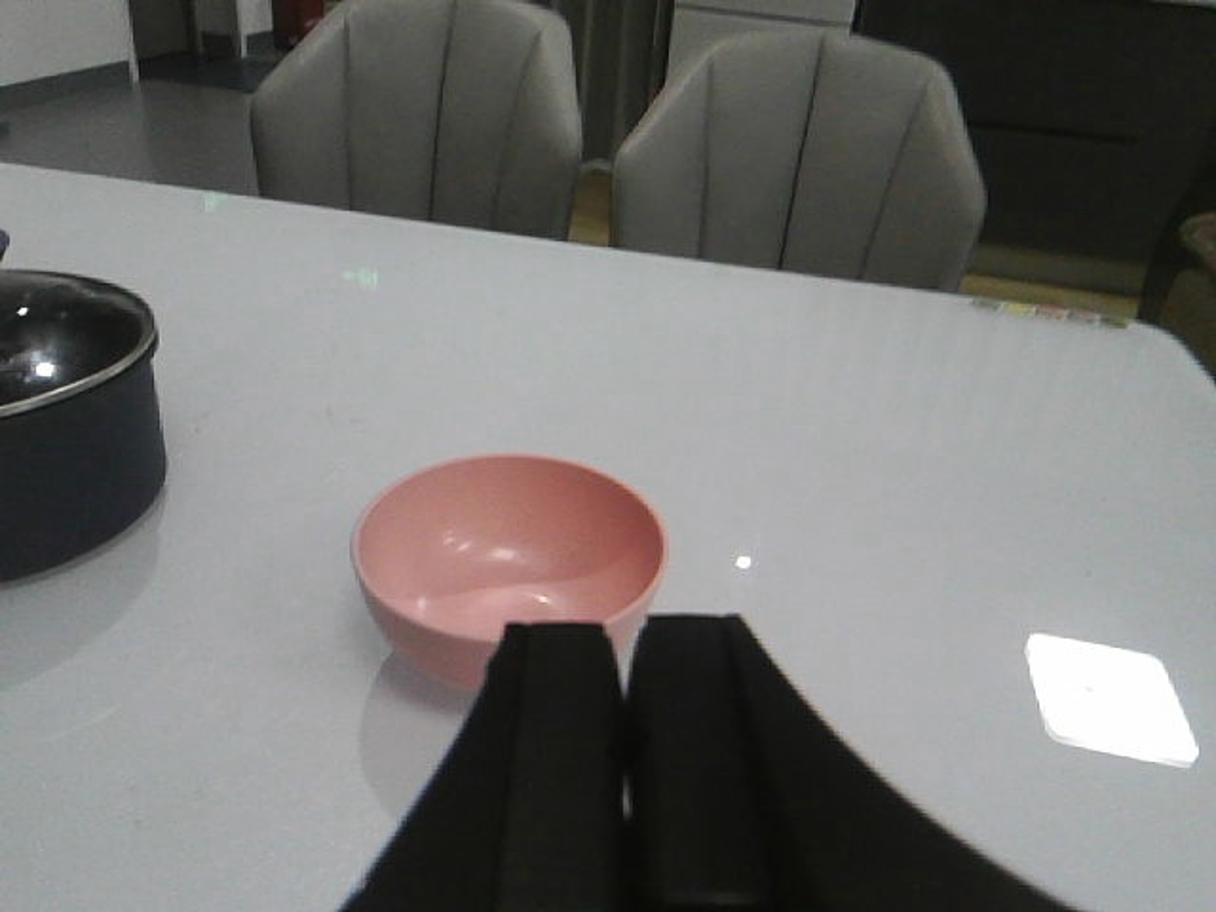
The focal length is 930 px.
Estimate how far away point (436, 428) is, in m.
0.597
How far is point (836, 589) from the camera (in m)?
0.484
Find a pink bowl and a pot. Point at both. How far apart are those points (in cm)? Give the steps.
Pink bowl: at (479, 542), depth ~ 45.1 cm
Pot: at (82, 441), depth ~ 42.6 cm
Gap across the image ~ 18.2 cm
Depth gap = 45.1 - 42.6 = 2.5 cm
Straight-line distance = sqrt(gap across the image**2 + depth gap**2) = sqrt(18.2**2 + 2.5**2) = 18.4 cm
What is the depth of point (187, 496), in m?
0.510
